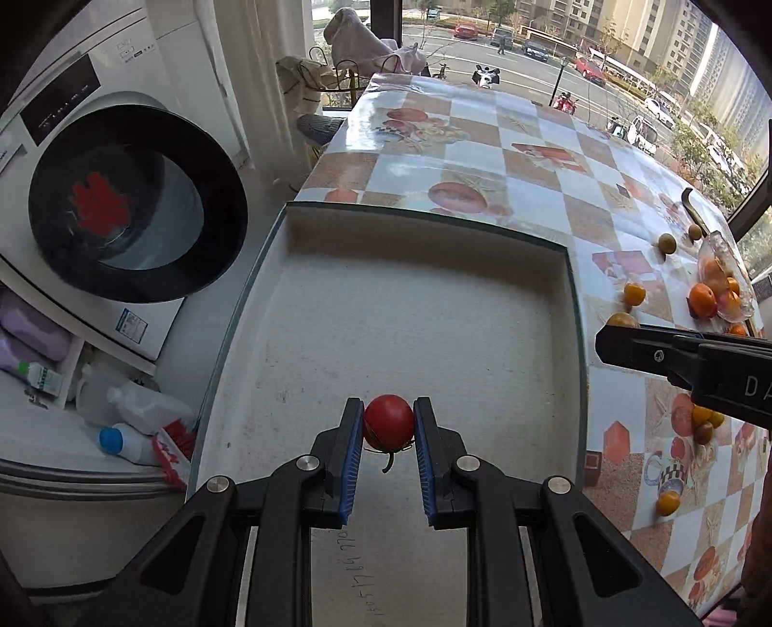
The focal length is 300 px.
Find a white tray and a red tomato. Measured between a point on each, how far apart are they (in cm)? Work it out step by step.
White tray: pixel (410, 328), depth ~ 19.1 cm
Red tomato: pixel (389, 426), depth ~ 10.7 cm
Difference in the image plane ~ 3.9 cm
Depth difference = 19.1 - 10.7 = 8.4 cm
Straight-line distance = sqrt(difference in the image plane**2 + depth difference**2) = sqrt(3.9**2 + 8.4**2) = 9.3 cm
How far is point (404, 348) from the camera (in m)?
0.185
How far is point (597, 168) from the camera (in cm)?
28.6
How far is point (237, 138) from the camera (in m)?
0.979
